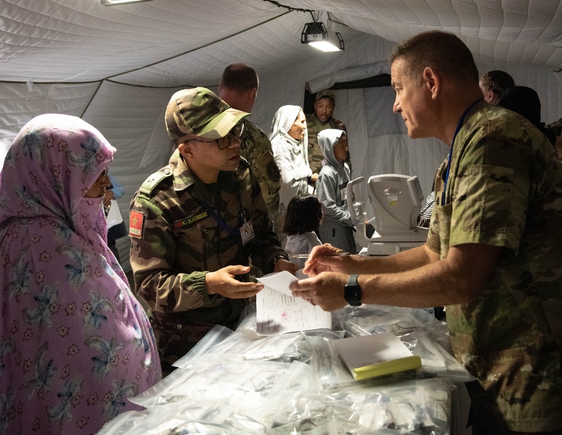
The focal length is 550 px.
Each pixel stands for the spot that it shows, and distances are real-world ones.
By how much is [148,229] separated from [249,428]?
1.03 meters

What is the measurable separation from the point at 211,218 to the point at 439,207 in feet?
2.97

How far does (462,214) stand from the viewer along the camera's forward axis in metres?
1.27

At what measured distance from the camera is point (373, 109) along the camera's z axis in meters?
7.18

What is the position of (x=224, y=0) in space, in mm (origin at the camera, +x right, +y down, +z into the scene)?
(-364, -1398, 3511)

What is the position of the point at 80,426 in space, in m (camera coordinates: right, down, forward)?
(-0.57, 0.60, 1.57)

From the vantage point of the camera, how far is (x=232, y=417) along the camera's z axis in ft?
3.57

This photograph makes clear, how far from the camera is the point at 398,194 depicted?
9.80 ft

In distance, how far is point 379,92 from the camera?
7141 millimetres

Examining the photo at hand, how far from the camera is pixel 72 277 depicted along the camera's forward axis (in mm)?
1593

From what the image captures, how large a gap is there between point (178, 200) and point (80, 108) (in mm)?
3482

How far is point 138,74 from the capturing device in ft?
17.5

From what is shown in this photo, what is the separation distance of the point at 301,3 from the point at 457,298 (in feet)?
10.9

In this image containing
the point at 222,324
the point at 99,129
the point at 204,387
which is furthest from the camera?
the point at 99,129

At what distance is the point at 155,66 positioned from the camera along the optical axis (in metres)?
5.18

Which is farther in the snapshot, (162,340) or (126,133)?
(126,133)

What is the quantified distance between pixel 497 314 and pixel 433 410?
0.33m

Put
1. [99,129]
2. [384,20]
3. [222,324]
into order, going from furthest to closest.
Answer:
[99,129] → [384,20] → [222,324]

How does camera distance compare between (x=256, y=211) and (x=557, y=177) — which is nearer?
(x=557, y=177)

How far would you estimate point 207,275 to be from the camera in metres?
1.82

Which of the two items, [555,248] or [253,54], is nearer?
[555,248]

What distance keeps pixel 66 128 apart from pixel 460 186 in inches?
44.2

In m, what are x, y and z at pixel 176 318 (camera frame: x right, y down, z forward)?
(-0.39, 0.37, 2.03)
